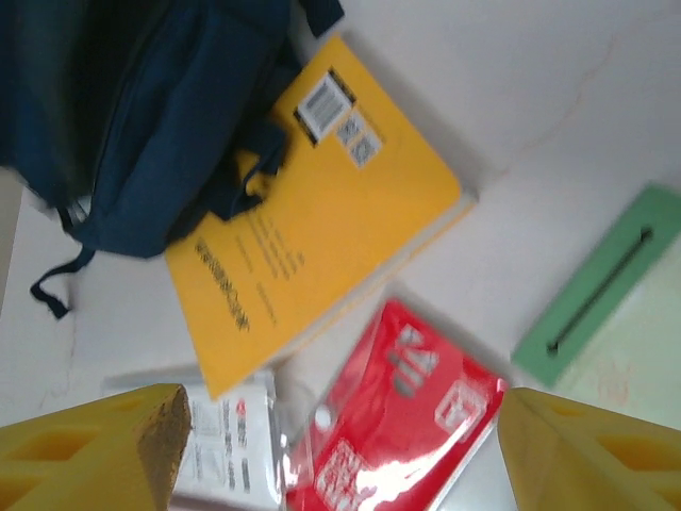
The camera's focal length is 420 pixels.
the camera and the flat yellow book located at (319, 245) more than 10 centimeters apart? Return JSON.
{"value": true}
depth check: the glossy red packet located at (399, 426) beyond the thin green case located at (601, 282)? Return JSON.
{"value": true}
Tell me the distance from the viewpoint to point (112, 78). [cm] Roughly is fine. Return JSON.
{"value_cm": 26}
